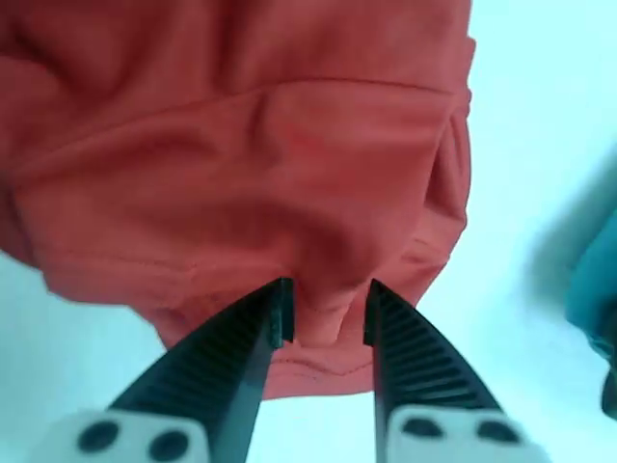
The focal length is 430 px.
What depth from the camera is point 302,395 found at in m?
0.18

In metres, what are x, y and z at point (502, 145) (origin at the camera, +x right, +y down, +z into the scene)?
(0.064, -0.030, 0.150)

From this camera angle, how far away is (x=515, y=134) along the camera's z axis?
149mm

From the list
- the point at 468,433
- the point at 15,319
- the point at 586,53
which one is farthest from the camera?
the point at 15,319

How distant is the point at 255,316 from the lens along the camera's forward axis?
0.11 metres

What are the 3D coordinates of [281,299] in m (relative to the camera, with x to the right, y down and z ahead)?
(-0.010, 0.019, 0.125)

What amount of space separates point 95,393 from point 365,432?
0.367 feet

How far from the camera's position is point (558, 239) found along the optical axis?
16.0 cm

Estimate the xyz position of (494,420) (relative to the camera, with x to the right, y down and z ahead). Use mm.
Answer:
(32, 34, 78)

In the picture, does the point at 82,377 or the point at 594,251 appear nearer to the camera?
the point at 594,251

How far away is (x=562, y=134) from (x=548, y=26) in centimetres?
3.5

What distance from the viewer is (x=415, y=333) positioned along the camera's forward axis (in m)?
0.11

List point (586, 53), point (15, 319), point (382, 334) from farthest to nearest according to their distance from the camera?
point (15, 319) > point (586, 53) > point (382, 334)

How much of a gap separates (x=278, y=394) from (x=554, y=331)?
0.11 meters

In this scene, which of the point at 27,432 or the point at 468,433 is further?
the point at 27,432

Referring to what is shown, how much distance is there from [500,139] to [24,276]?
0.586ft

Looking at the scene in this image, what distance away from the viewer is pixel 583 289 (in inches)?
5.79

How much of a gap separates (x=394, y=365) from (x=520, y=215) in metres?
0.09

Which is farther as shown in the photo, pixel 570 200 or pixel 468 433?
pixel 570 200

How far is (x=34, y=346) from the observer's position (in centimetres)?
17.0

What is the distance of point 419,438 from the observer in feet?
0.24

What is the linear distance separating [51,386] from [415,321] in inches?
6.00

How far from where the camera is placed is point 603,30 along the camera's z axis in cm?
14.0
